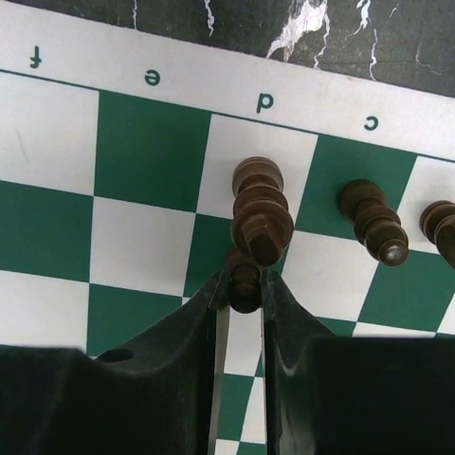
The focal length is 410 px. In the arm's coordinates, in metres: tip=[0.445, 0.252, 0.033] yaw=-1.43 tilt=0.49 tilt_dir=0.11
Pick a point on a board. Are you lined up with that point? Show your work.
Board: pixel (62, 130)
Where the gripper would land: (243, 280)
Offset right in the image: about -0.060 m
Offset up in the image: about 0.053 m
Image right, in the arm's axes = (cos(yaw), sin(yaw)) = (cos(-1.43), sin(-1.43)) = (0.140, -0.990)
Image up, in the arm's axes = (-sin(yaw), cos(yaw)) = (0.990, 0.140)
Move = offset right * image right + offset up * image up = -0.060 * (0.140, -0.990) + 0.053 * (0.990, 0.140) = (0.044, 0.067) m
Goal = tip + move = (0.445, 0.252) + (0.044, 0.067) = (0.489, 0.319) m
Distance to move = sqrt(0.044^2 + 0.067^2) = 0.080 m
Lined up (within 0.02 m)? 0.080 >= 0.02, so no
